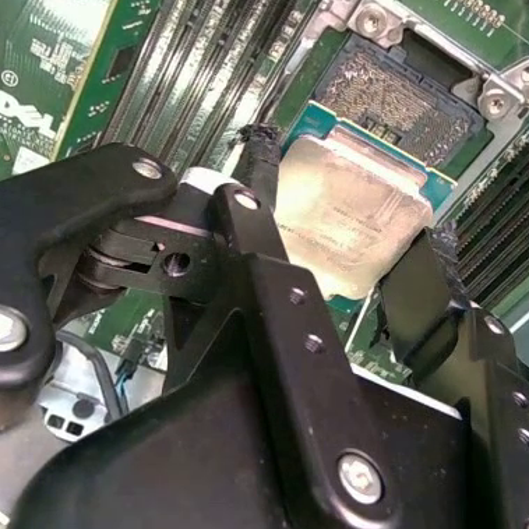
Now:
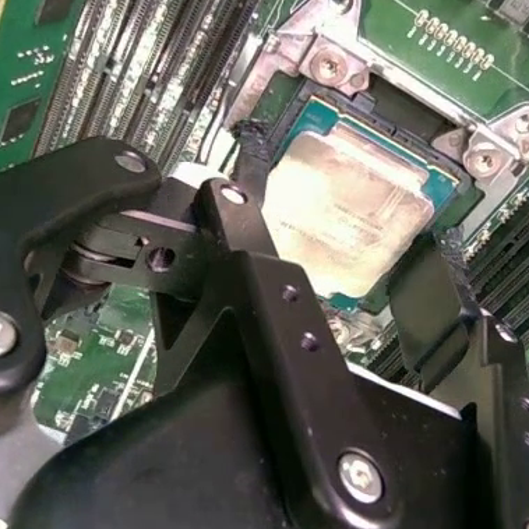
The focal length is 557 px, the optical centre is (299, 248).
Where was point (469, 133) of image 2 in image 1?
[483, 80]
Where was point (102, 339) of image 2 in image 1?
hidden
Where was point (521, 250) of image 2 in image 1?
[523, 185]
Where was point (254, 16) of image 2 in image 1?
out of view
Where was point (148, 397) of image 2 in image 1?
hidden
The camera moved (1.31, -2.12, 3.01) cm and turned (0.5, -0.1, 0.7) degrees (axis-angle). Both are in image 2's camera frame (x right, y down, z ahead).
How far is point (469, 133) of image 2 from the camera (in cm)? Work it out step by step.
Match in image 1: (483, 80)
Lens distortion: small
Without the rotation = (483, 80) rotated by (-0.5, 0.1, -0.7) degrees = (482, 83)
Disparity in y = 83 - 133 = -50 px
Pixels from centre = 83 - 248 = -165 px
Depth = (focal length * move down - pixels from centre * move ahead) / disparity = (557 * (-2.12) - (-165) * 3.01) / (-50) = (-1180.84 - (-496.65)) / (-50) = -684.19 / (-50) = 13.7 cm
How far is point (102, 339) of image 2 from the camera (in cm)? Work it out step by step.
Match in image 1: hidden, so can't triangulate
Depth by eye ~ 18.7 cm
